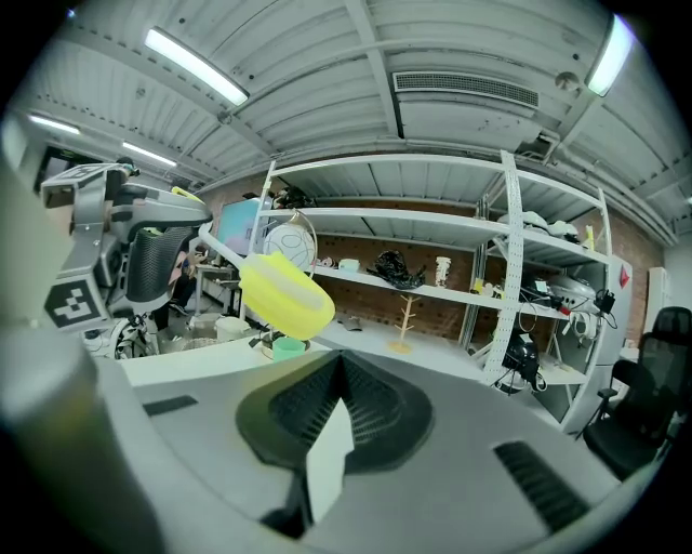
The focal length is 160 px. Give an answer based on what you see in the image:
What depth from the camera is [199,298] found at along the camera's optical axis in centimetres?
193.8

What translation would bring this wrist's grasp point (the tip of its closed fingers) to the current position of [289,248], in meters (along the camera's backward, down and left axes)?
(-0.263, -0.110, 0.122)

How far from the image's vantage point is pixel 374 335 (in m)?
1.183

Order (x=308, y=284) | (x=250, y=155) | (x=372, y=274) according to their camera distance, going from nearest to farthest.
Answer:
(x=308, y=284) < (x=372, y=274) < (x=250, y=155)

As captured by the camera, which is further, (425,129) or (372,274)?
(425,129)

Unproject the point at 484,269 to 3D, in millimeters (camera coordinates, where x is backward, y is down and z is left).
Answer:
(-1198, -22, -1263)

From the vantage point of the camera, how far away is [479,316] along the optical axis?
123.6 cm

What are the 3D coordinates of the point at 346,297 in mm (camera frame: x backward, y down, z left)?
(-1768, 269, -27)

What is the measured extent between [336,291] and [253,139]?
2.697 metres

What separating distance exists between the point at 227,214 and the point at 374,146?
7.357ft

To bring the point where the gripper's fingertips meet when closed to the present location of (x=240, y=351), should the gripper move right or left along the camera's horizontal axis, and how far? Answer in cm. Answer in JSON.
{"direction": "left", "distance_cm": 28.9}

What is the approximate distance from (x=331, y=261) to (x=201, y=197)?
532.7 centimetres

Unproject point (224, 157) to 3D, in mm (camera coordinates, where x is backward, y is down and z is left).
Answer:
(-2609, -2484, 2582)

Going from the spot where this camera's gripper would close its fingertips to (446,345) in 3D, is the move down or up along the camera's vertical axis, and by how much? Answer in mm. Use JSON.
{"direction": "down", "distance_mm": 536}

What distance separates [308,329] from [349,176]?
152.5 centimetres

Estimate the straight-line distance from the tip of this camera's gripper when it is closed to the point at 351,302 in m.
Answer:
1.656

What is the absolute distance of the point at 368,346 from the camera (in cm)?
96.7

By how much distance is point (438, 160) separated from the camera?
2.829 ft

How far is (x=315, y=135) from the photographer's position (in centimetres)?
202.4

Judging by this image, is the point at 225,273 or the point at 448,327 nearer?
the point at 448,327

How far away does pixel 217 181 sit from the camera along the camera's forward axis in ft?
10.139

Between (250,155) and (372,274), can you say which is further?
(250,155)

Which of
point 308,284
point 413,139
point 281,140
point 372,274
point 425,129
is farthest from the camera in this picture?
point 281,140

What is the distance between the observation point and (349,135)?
1.939 m

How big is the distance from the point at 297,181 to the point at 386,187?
914 mm

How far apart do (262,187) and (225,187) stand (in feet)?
5.150

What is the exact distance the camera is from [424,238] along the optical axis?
1391mm
